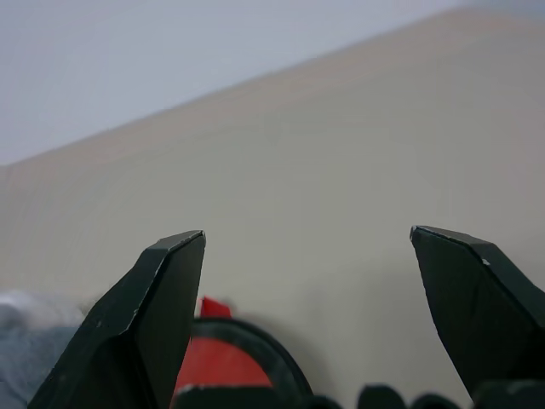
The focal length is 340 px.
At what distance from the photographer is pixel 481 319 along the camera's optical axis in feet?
0.228

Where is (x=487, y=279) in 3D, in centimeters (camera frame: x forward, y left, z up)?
(6.8, -4.5, -1.6)

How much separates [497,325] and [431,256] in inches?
1.09

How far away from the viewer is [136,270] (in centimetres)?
7.0

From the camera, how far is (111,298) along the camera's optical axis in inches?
2.50

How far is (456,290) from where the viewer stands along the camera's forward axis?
7.8 cm

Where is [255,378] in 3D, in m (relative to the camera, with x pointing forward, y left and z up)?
(0.178, 0.007, -0.093)

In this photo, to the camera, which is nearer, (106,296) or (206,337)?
(106,296)

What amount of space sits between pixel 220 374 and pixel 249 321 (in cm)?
3.9

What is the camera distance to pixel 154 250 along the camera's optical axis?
3.03 inches

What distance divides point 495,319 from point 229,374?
0.502 ft

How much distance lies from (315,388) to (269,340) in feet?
0.111

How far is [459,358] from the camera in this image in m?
0.077

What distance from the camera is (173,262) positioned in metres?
0.075

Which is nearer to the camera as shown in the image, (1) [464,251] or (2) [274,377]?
(1) [464,251]

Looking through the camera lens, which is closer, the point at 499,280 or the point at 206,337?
the point at 499,280

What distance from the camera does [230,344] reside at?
0.193m

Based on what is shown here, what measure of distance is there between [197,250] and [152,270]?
0.090ft

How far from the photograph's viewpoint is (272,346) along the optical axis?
184 mm

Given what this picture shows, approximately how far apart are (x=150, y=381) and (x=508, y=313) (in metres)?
0.068

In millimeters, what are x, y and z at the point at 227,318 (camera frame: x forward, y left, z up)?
(203, 24, -69)
